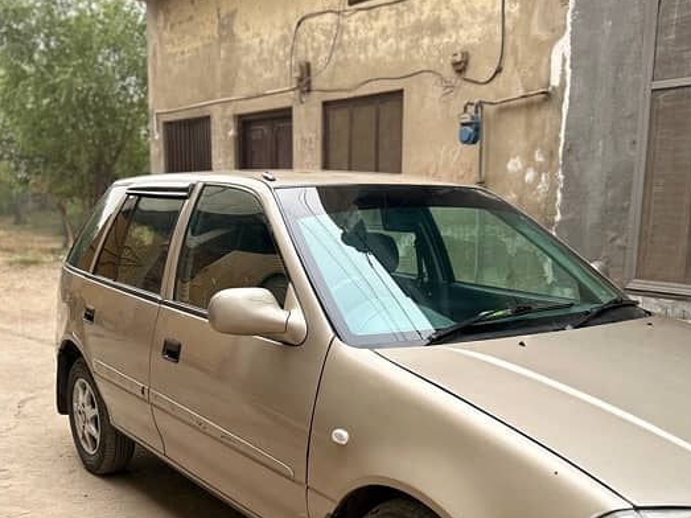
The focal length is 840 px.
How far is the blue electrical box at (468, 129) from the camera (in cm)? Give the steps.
Endpoints: (470, 113), (470, 146)
True span ≈ 30.0 cm
Apparent span = 146 - 113 = 33 px
Depth = focal length · true span / apparent span = 840 · 30.0 / 33 = 763.6 cm
